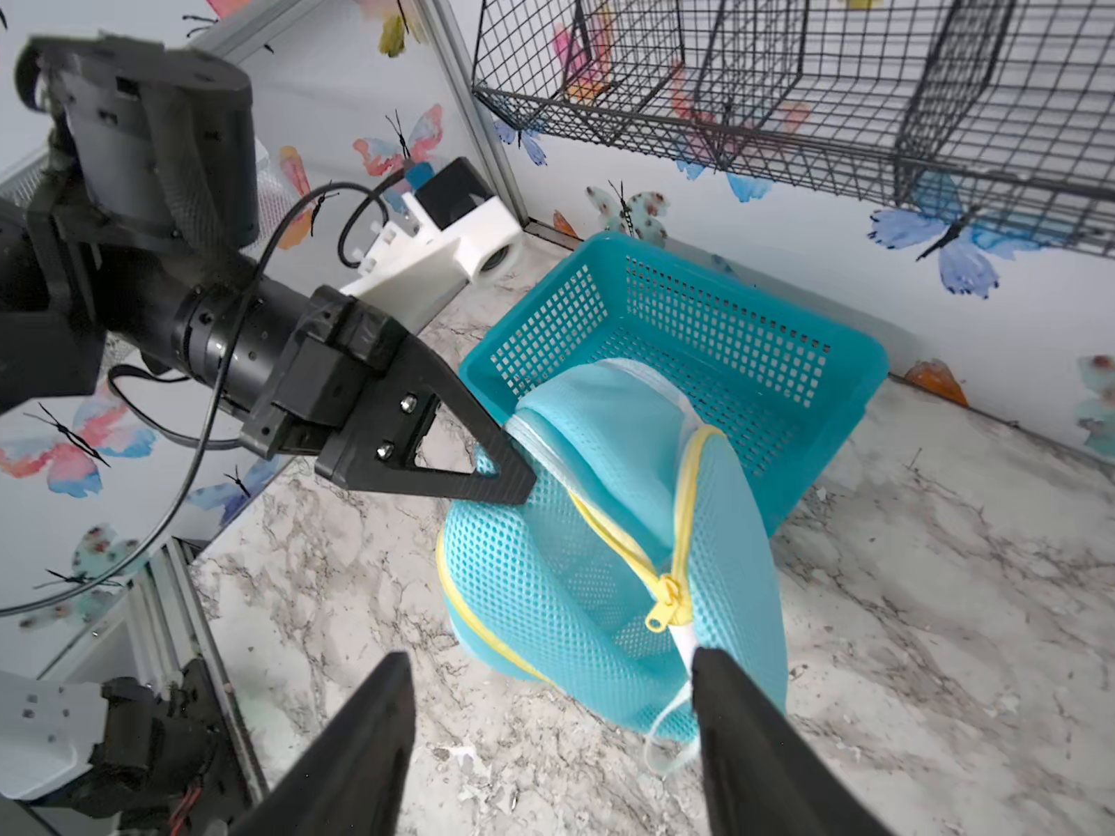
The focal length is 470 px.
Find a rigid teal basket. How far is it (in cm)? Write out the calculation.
Pixel: (777, 373)
Edges: (513, 308), (842, 442)
Size in pixels = √((842 - 513)² + (442 - 308)²) = 355 px
True size ≈ 35.5 cm
Depth = focal length · true size / size in pixels = 470 · 35.5 / 355 = 47.0 cm
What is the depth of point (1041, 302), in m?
0.364
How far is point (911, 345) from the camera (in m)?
0.463
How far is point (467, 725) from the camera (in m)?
0.442
